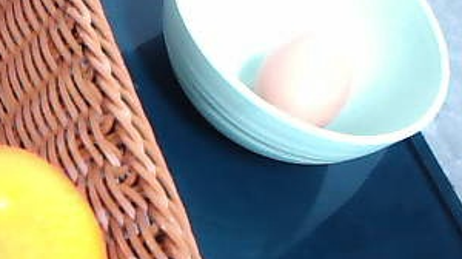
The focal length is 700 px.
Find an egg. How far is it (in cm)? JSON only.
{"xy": [305, 76], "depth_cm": 34.5}
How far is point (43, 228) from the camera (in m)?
0.200
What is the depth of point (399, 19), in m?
0.349
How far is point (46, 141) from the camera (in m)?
0.264
